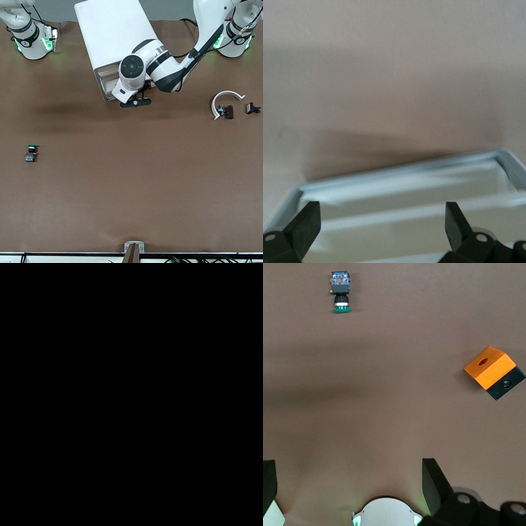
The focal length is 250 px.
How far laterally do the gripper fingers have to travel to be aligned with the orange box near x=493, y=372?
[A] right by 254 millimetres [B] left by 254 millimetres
[A] right by 254 millimetres
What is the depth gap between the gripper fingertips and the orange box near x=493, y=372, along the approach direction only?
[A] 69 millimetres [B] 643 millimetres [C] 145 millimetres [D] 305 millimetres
[D] 305 millimetres
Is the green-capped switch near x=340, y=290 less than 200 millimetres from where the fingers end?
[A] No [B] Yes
[A] No
